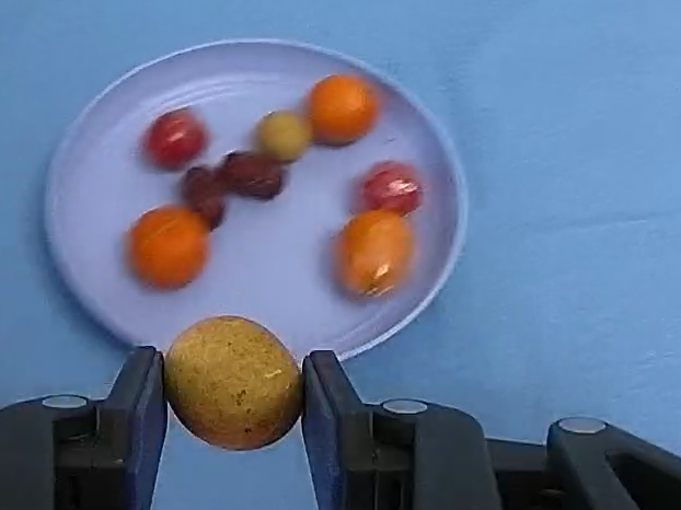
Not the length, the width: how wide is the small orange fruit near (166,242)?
My estimate is 3.6 centimetres.
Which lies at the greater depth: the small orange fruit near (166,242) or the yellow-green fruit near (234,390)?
It's the small orange fruit.
